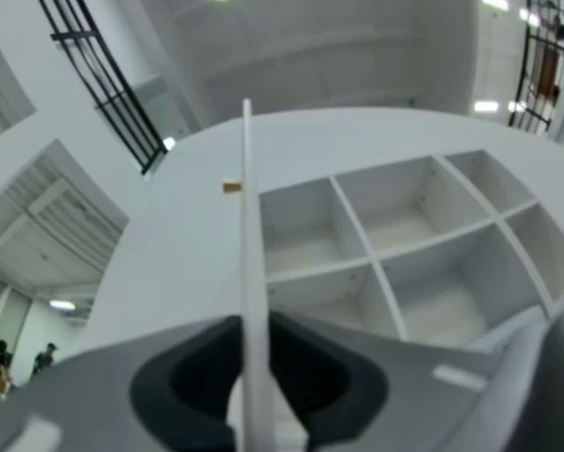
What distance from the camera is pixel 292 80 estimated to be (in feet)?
12.216

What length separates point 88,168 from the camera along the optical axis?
0.874m

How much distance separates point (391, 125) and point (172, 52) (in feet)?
12.147

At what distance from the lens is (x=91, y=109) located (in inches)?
34.73

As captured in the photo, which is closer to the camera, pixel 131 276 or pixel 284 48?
pixel 131 276

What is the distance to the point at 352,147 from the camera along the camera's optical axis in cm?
113.4

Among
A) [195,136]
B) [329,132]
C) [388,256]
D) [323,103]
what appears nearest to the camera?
[388,256]

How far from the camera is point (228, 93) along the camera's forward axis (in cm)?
368.0

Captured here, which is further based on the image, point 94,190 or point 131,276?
point 94,190

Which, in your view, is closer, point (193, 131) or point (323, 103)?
point (193, 131)

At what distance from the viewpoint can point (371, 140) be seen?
1149 mm

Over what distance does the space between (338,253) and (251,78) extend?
4.445 m

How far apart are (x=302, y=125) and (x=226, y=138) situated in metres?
0.722

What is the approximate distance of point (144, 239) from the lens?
98.7cm

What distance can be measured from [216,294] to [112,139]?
1.491m

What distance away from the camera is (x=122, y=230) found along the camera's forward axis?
1275 millimetres

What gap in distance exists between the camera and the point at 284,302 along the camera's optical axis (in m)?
0.526

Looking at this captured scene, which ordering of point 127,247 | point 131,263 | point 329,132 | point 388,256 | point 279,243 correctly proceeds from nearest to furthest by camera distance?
point 388,256, point 279,243, point 131,263, point 127,247, point 329,132

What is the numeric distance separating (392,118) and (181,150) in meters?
1.993

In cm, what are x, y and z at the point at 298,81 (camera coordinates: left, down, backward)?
(-46.5, -323.1, -376.0)

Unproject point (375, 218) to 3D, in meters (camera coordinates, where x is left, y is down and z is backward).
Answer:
(-0.387, -0.027, -0.775)

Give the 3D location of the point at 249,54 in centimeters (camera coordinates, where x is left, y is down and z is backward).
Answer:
(54.6, -355.4, -315.6)

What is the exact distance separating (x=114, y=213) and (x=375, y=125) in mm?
2065
